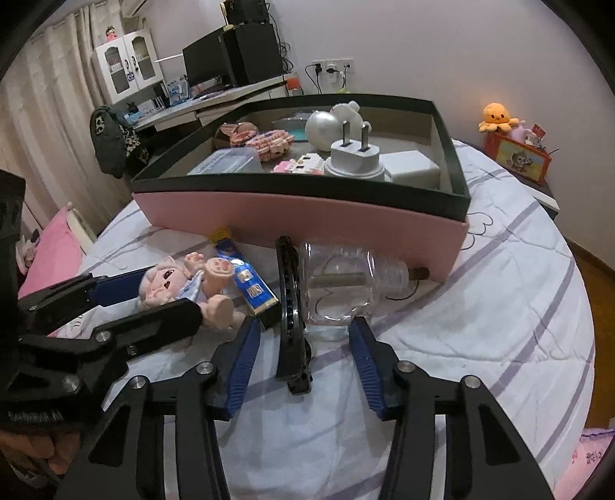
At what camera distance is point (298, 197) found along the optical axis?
0.12 m

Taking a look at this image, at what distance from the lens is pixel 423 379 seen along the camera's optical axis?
6.7 cm

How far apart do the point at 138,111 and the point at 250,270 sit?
2531mm

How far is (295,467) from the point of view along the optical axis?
0.249ft

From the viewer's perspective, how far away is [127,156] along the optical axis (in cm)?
119.8

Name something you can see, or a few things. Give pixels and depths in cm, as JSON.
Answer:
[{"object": "long black hair clip", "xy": [290, 307], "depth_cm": 11.6}]

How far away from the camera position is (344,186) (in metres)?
0.11

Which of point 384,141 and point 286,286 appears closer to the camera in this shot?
point 286,286

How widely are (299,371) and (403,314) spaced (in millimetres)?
63

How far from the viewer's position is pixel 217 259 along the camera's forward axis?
0.406 feet

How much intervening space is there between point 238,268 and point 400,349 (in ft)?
0.33

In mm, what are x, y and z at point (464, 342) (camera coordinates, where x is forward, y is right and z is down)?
(98, 84, 40)

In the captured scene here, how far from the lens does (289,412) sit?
95 millimetres

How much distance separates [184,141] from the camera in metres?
0.23

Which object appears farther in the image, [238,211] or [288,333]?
[238,211]

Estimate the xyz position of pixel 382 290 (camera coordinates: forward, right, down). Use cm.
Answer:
(12.0, 4.2, 1.4)

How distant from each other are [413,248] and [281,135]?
7.81 inches

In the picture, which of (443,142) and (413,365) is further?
(443,142)
